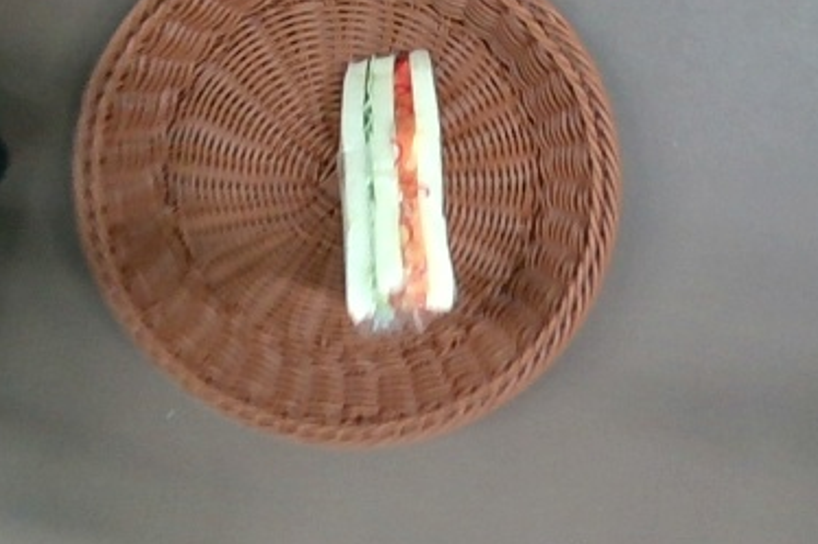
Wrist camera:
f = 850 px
Q1. Would the sandwich slide through a gap that the round reddish-brown basket at (195,239) only barely fits through?
A1. yes

Q2. If the robot must push one through a tight opening, which is the riskier choice, the round reddish-brown basket at (195,239) or the sandwich?
A2. the round reddish-brown basket

